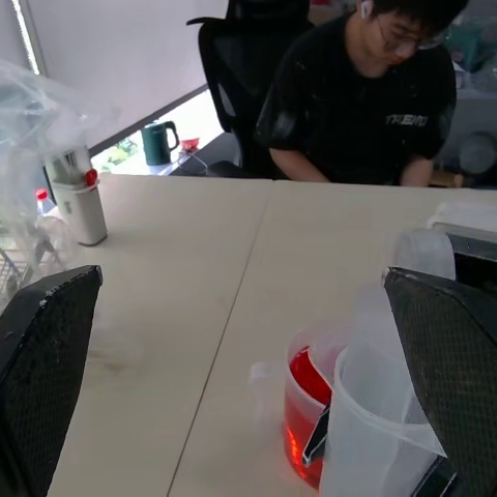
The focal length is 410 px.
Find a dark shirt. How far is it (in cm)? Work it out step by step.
Pixel: (358, 93)
Edges: (276, 78), (448, 133)
Size in the image = √((448 - 276)² + (133 - 78)²) = 181 px
True size ≈ 42.6 cm
Distance = focal length · true size / size in the image = 410 · 42.6 / 181 = 96.5 cm
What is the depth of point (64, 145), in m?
0.35
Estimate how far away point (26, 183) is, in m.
0.35
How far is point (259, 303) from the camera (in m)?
0.49
